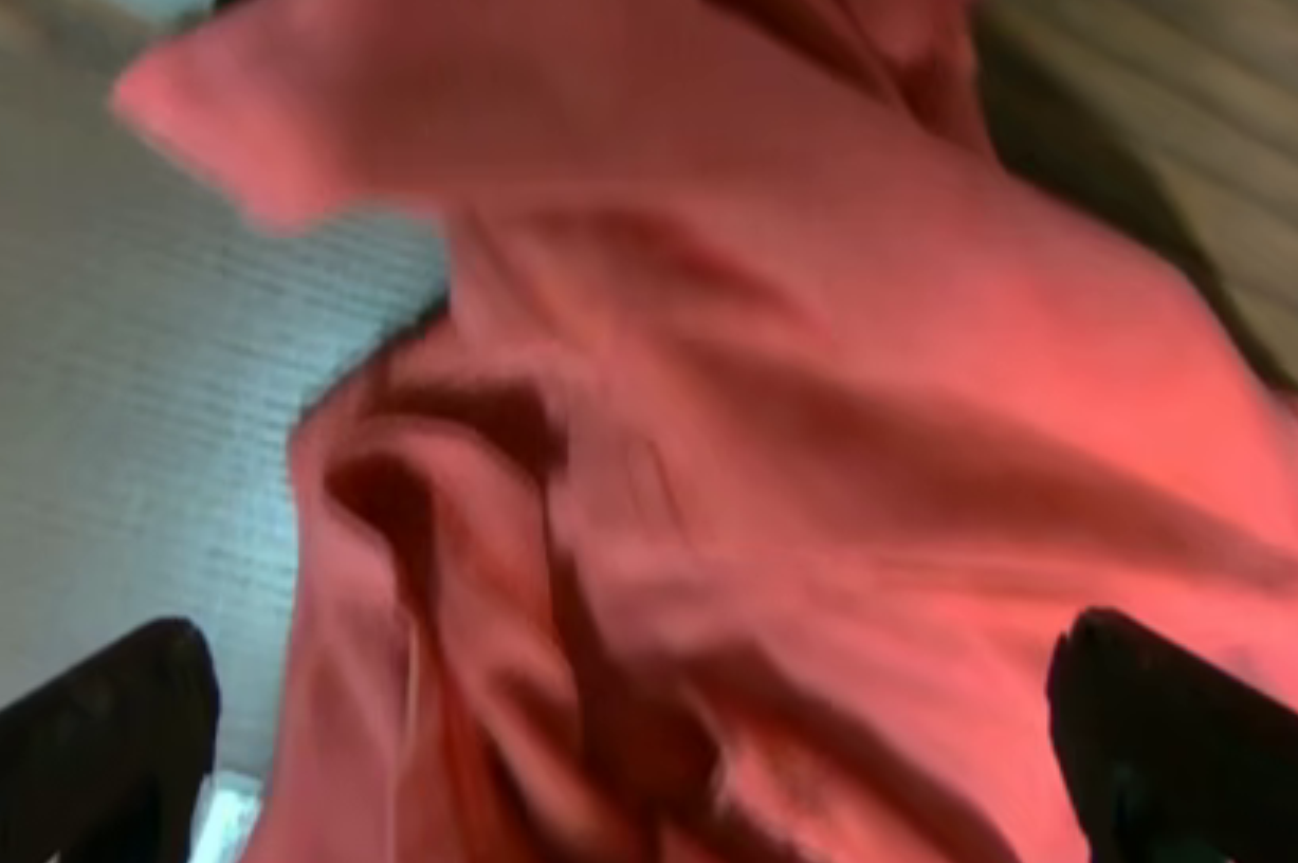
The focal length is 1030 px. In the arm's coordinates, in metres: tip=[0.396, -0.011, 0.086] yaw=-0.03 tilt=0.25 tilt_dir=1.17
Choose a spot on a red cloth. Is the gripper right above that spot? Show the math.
Red cloth: at (814, 417)
Where the gripper would land: (585, 396)
Offset right in the image ≈ 0.038 m
Offset up in the image ≈ -0.003 m
Image right, in the arm's axes = (cos(yaw), sin(yaw)) = (cos(-0.03), sin(-0.03)) = (1.000, -0.030)
Image up, in the arm's axes = (-sin(yaw), cos(yaw)) = (0.030, 1.000)
Move = offset right * image right + offset up * image up = 0.038 * (1.000, -0.030) + (-0.003) * (0.030, 1.000) = (0.038, -0.004) m
Target = tip + move = (0.396, -0.011) + (0.038, -0.004) = (0.434, -0.015) m
Length of the move = sqrt(0.038^2 + (-0.004)^2) = 0.038 m
Lined up (within 0.02 m)? 0.038 >= 0.02, so no
